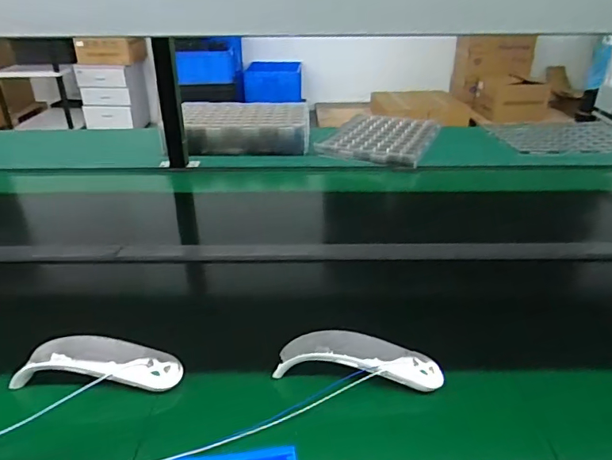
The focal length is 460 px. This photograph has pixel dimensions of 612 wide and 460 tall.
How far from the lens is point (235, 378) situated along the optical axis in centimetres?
57.1

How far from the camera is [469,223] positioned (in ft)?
6.241

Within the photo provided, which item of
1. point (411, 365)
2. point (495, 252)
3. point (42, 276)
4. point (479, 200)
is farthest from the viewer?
point (479, 200)

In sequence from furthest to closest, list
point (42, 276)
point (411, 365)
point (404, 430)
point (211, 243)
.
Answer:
point (211, 243) > point (42, 276) > point (404, 430) > point (411, 365)

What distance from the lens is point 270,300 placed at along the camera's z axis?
1.309m

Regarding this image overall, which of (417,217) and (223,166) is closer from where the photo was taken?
(223,166)

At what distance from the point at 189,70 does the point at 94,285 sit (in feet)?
5.874

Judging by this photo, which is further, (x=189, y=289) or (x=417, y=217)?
(x=417, y=217)

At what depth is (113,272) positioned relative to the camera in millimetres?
1298

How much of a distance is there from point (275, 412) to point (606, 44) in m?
1.858

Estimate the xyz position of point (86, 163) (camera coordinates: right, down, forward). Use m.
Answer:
(-1.000, -0.301, 2.107)

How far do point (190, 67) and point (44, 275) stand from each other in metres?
1.865

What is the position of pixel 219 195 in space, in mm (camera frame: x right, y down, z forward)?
(-237, -94, 1265)

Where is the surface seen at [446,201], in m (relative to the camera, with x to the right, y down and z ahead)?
(0.584, -0.117, 1.922)

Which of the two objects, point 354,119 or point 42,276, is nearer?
point 42,276

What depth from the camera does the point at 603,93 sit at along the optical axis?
1.676 metres

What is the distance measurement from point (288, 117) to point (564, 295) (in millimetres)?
1187

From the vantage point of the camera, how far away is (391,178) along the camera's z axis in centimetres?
118.2

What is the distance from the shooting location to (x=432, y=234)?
1991 millimetres

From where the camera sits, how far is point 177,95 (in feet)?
3.529

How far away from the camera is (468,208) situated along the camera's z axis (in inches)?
74.01

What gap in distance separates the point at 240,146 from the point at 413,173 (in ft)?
1.469

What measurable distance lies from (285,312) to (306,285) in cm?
9.7
